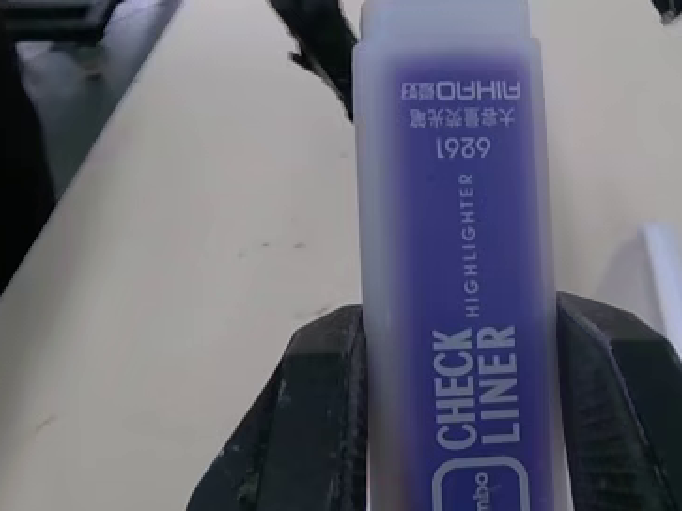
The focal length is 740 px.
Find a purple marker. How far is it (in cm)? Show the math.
Pixel: (468, 491)
Opposite edges: (369, 352), (552, 344)
Span in pixels = √((552 − 369)² + (352 − 344)²) = 183 px
Actual span ≈ 2.2 cm
Distance from the camera = focal length × actual span / span in pixels = 740 × 2.2 / 183 = 8.9 cm
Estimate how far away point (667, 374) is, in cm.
7.4
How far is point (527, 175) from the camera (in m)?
0.091
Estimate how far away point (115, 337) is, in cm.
30.1
